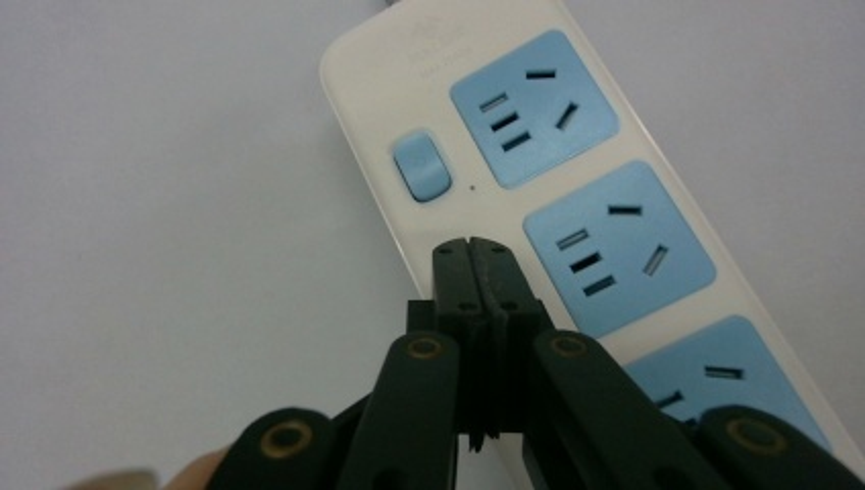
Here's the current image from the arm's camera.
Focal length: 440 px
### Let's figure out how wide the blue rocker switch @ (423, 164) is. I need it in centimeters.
1.1 centimeters

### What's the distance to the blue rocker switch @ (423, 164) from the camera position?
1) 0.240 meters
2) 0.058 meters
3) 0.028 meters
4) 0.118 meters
4

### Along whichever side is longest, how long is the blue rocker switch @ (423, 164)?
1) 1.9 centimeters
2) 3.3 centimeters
1

